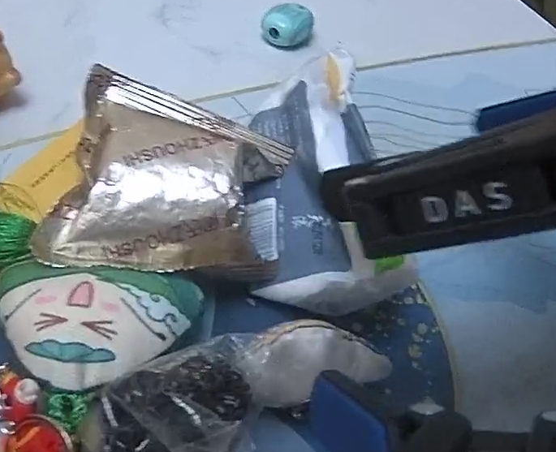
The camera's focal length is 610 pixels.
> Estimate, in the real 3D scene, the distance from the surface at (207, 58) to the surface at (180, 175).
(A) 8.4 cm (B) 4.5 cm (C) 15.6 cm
(C)
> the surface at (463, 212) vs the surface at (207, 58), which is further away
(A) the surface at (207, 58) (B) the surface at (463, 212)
(A)
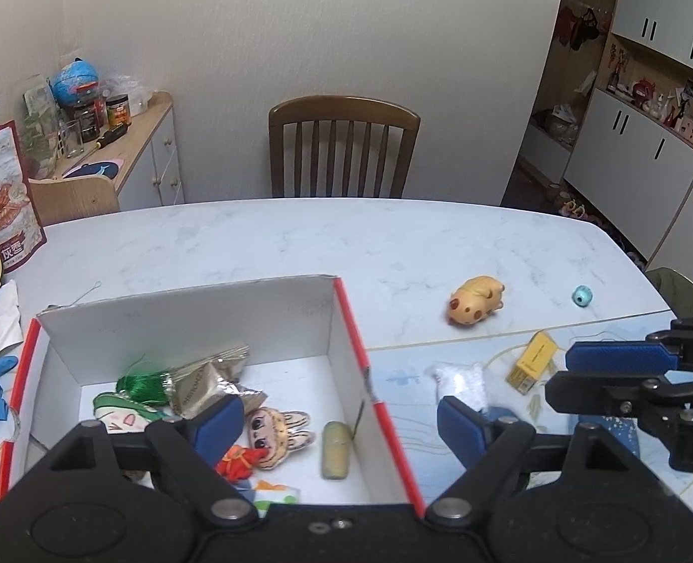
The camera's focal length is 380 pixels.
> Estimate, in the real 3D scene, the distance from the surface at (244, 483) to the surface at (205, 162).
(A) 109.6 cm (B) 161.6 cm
(A)
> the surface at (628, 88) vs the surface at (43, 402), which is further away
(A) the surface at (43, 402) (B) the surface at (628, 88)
(B)
